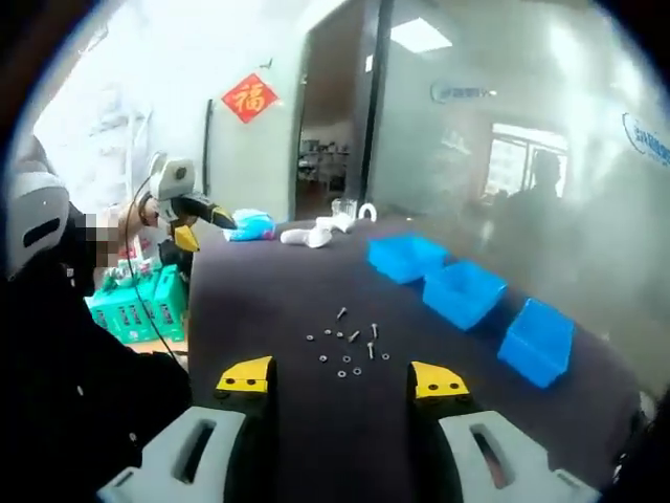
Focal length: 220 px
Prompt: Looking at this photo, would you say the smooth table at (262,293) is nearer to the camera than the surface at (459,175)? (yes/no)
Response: yes

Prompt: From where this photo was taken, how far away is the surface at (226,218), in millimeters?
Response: around 311 millimeters

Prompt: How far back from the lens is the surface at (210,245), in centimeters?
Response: around 52.7 centimeters

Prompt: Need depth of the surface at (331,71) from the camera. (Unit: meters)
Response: around 1.184 meters

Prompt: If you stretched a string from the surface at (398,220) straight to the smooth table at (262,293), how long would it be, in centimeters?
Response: around 63.5 centimeters

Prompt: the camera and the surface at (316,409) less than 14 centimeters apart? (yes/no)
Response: no

